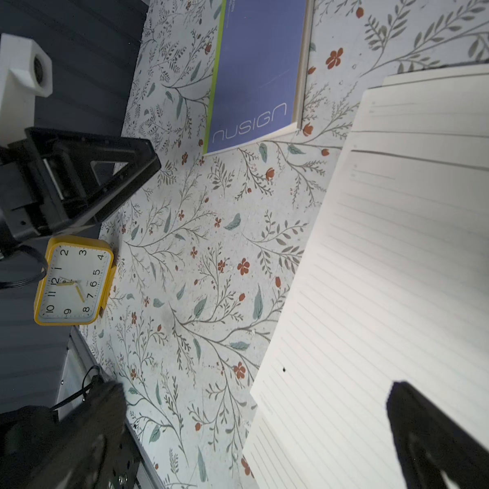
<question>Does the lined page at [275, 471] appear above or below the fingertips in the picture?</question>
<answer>In the picture, the lined page at [275, 471] is below the fingertips.</answer>
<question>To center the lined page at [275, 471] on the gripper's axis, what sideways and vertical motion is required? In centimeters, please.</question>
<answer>Move 1.3cm to the right and 17.7cm down.</answer>
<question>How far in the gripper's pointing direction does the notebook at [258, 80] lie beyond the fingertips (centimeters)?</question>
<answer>27.9cm or so.</answer>
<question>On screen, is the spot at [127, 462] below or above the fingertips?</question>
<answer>In the image, the spot at [127, 462] is below the fingertips.</answer>
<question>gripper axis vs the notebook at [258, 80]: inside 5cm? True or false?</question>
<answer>false</answer>
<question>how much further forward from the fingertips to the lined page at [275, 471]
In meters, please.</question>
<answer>That'd be 0.062m.</answer>
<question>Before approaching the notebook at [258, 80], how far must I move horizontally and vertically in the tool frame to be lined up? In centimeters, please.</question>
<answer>Move the gripper 0.3cm to the left and 9.9cm up.</answer>
